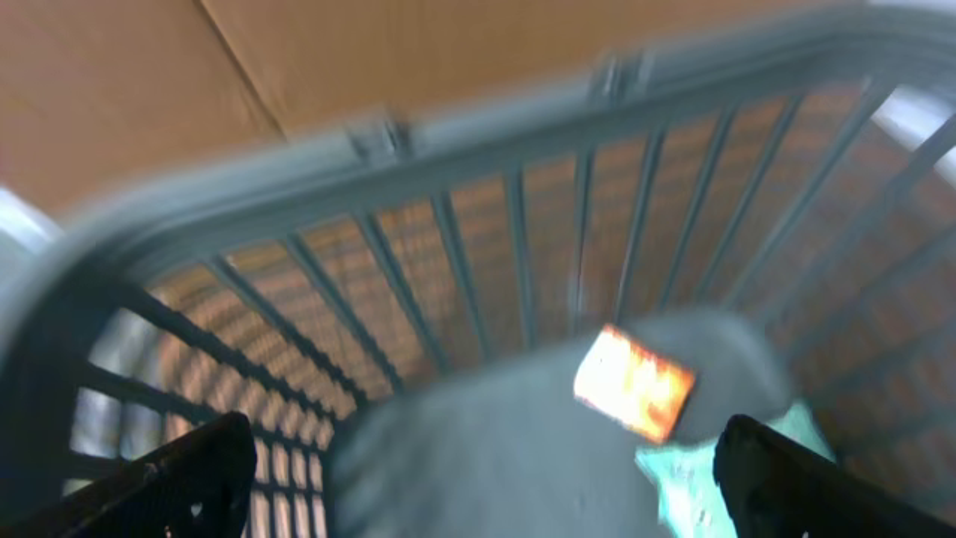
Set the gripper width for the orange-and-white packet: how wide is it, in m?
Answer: 0.08
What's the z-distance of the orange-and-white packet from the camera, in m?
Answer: 0.36
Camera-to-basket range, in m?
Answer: 0.26
